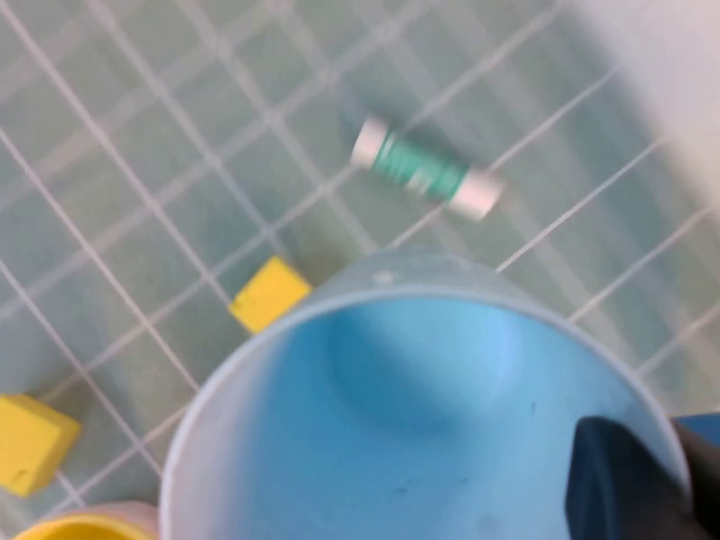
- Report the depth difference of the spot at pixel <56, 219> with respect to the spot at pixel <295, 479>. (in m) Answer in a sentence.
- The range offset of the spot at pixel <56, 219> beyond the spot at pixel <295, 479> is 0.246 metres.
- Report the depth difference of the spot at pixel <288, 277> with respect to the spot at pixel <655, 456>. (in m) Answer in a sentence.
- The range offset of the spot at pixel <288, 277> beyond the spot at pixel <655, 456> is 0.262 metres.
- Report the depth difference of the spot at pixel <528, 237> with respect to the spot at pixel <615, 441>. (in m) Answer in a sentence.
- The range offset of the spot at pixel <528, 237> beyond the spot at pixel <615, 441> is 0.318 metres.
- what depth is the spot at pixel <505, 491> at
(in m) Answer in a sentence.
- The z-distance from the camera to the spot at pixel <505, 491> is 0.145 metres.
